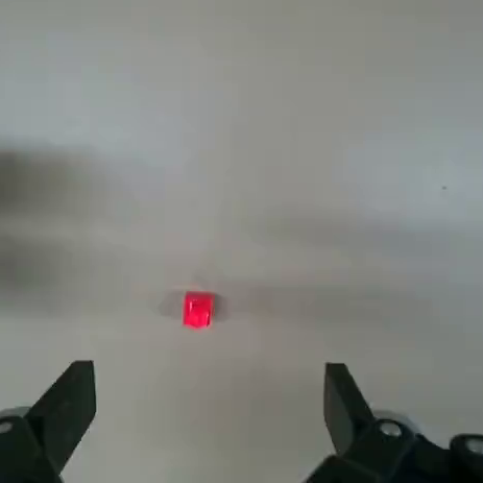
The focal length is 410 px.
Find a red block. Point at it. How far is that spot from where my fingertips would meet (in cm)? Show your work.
Where the fingertips would meet: at (212, 369), depth ~ 15.6 cm
Red block: at (197, 303), depth ~ 47.2 cm
Forward = object depth - fingertip depth = 47.2 - 15.6 = 31.6 cm
Right of the fingertips ~ -3.3 cm
Down from the fingertips ~ 2.5 cm
Straight-line distance = sqrt(forward**2 + right**2 + down**2) = sqrt(31.6**2 + (-3.3)**2 + 2.5**2) = 31.9 cm
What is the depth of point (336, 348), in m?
0.508
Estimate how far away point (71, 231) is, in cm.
47.9
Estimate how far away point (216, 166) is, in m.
0.475
